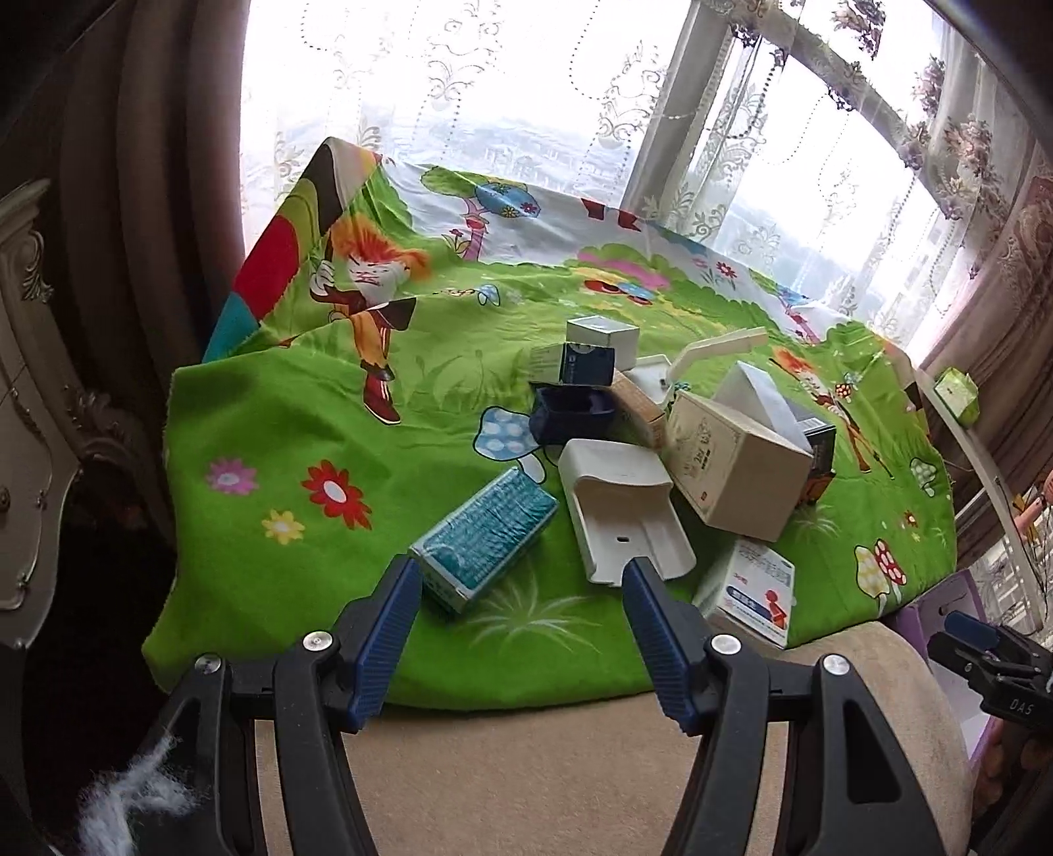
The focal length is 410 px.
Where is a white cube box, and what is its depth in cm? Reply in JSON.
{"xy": [601, 331], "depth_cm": 28.7}
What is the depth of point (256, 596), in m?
0.120
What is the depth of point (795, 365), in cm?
50.1
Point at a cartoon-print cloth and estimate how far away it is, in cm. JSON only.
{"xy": [360, 394], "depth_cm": 22.0}
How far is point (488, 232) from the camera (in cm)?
46.6
